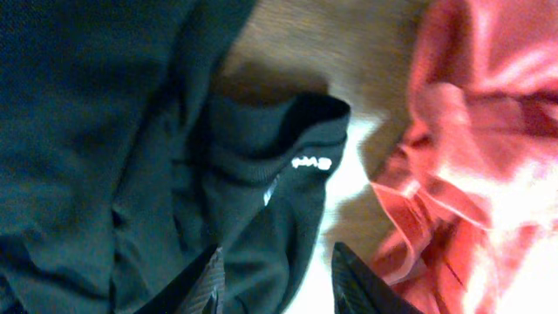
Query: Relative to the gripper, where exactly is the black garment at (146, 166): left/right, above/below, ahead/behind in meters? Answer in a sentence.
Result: The black garment at (146, 166) is 0.06 meters to the left, 0.01 meters up and 0.05 meters forward.
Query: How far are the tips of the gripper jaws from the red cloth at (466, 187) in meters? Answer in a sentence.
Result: It measures 0.10 meters.
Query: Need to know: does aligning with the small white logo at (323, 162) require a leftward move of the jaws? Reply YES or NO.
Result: NO
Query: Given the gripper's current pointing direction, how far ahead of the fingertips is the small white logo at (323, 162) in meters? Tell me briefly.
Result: Around 0.07 meters forward.
